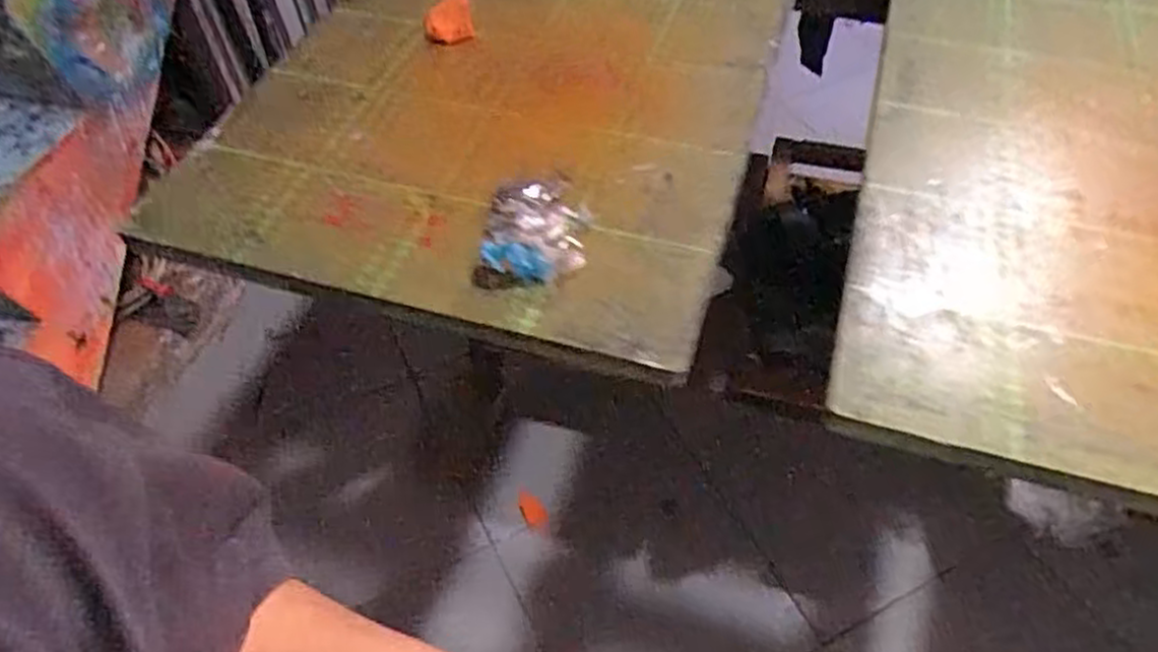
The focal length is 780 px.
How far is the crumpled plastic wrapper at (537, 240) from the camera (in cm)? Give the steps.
Endpoints: (478, 256), (587, 257)
Real size: about 7.0 cm
Size in the image = sqrt((587 - 478)^2 + (257 - 256)^2) = 109 px
Depth = focal length * real size / size in the image = 780 * 7.0 / 109 = 50.1 cm
